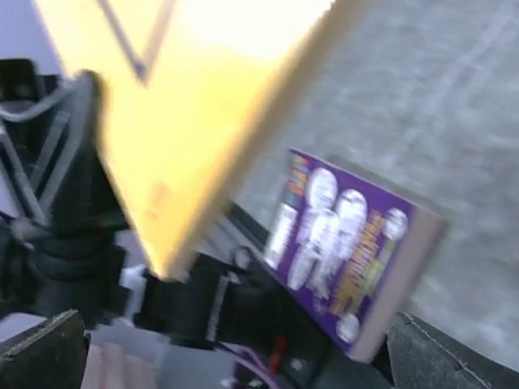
**Question:** Would a coin placed midway between the yellow book at 206,33 and the purple book at 350,243 be on the right of the purple book at 350,243 in the photo?
A) no
B) yes
**Answer:** A

**Question:** If the purple book at 350,243 were pushed directly away from the centre of the photo, which way would it move in the image, right or left?
A) left
B) right
**Answer:** B

**Question:** A caption banner slides in from one edge of the photo. From which edge, bottom or top, must it come to cover the purple book at 350,243 before the yellow book at 206,33?
A) top
B) bottom
**Answer:** B

**Question:** Would a stick that only spans the distance from the camera to the purple book at 350,243 be long enough to touch the yellow book at 206,33 from the camera?
A) yes
B) no
**Answer:** A

**Question:** Flicking between left and right images of a stereo camera here, which would appear to jump less: the yellow book at 206,33 or the purple book at 350,243?
A) the purple book
B) the yellow book
**Answer:** A

